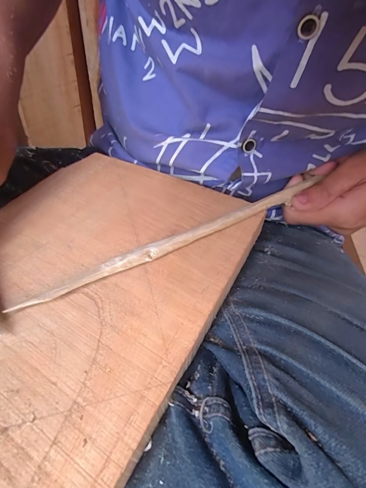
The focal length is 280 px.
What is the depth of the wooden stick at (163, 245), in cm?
21.2
